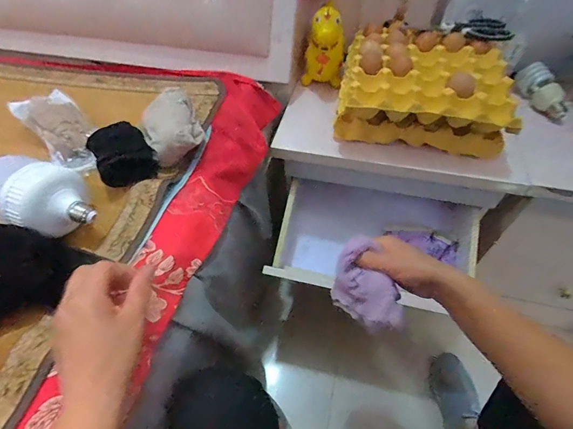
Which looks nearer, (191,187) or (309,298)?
(191,187)

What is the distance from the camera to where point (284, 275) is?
604 mm

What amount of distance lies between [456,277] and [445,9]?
72.9 centimetres

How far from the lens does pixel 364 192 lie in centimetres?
65.7

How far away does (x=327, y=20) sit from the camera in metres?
0.610

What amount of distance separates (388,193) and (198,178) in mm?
370

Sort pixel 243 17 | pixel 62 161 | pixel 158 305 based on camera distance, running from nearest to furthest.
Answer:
1. pixel 158 305
2. pixel 62 161
3. pixel 243 17

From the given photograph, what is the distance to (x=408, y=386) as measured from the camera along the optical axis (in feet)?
2.598

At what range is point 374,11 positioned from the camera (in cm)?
75.2

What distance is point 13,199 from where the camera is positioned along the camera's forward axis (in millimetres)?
379

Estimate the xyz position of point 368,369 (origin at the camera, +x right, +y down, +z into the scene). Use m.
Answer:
(0.209, 0.395, 0.823)

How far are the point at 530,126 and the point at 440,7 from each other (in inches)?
16.40

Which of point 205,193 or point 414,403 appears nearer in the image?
point 205,193

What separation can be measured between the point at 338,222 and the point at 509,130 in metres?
0.355

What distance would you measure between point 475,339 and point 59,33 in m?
1.035

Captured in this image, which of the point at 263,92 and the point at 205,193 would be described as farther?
the point at 263,92

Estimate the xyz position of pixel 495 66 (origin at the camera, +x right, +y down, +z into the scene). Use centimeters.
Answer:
(37.2, -26.4, 57.8)

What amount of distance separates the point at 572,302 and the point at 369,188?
0.597 meters

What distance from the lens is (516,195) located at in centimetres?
57.7

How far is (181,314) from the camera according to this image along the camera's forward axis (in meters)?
0.404

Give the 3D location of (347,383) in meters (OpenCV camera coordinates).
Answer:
(0.151, 0.421, 0.808)

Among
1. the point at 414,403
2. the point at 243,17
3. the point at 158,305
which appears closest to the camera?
the point at 158,305

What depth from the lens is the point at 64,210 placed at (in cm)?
40.2
